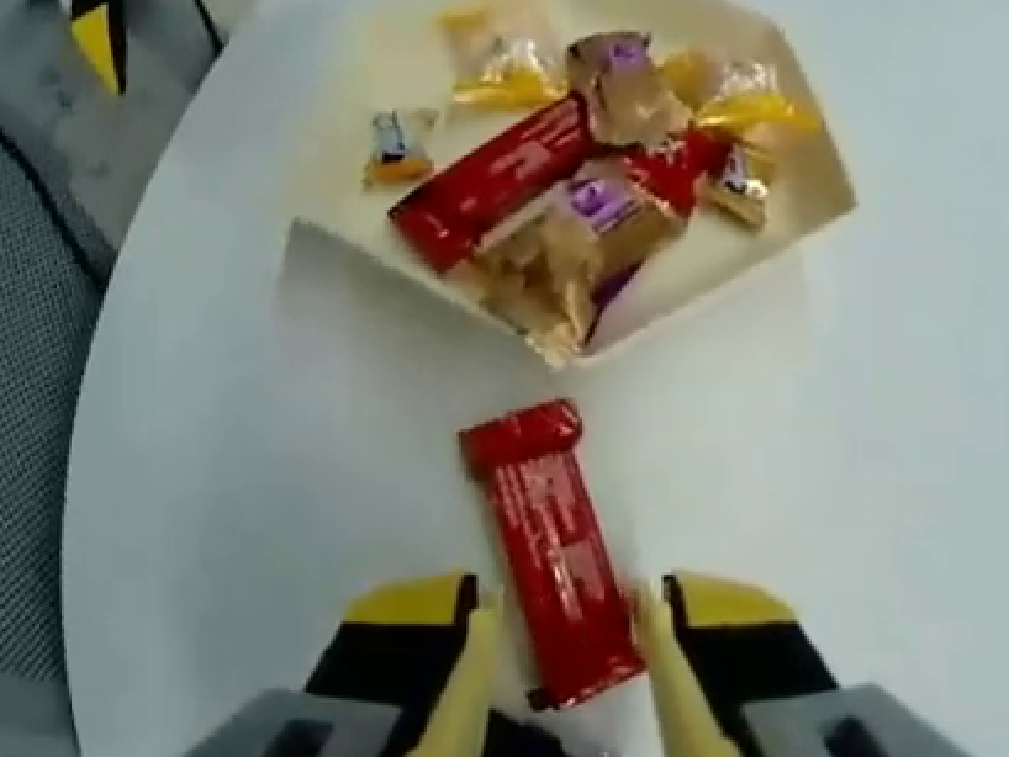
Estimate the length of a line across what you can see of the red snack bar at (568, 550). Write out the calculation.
Physical size ~ 2.8 cm
Endpoints: (506, 568), (604, 540)
Apparent size = sqrt((604 - 506)**2 + (568 - 540)**2) = 102 px
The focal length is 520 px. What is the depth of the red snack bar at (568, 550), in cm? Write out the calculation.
Depth = focal length * physical size / apparent size = 520 * 2.8 / 102 = 14.3 cm
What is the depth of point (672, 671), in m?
0.07
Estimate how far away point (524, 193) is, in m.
0.17
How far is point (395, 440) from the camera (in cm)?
15.6
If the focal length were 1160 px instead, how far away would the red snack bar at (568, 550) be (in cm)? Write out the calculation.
Depth = focal length * physical size / apparent size = 1160 * 2.8 / 102 = 31.8 cm
